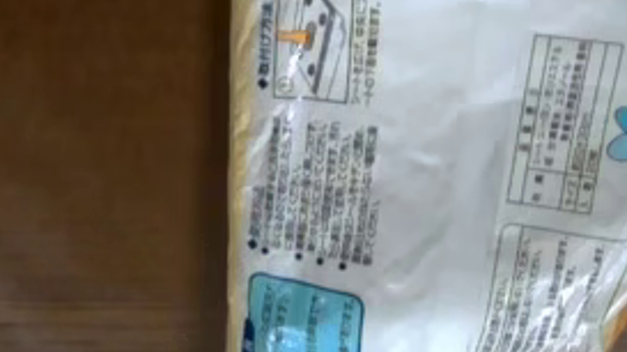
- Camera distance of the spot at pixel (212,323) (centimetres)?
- About 24.3 centimetres
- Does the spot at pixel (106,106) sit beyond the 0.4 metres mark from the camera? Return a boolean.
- False
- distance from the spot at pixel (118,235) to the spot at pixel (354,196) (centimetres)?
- About 8.7 centimetres
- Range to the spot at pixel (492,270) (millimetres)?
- About 184 millimetres
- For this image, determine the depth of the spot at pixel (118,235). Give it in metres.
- About 0.238 metres
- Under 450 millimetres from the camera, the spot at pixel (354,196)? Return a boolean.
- True
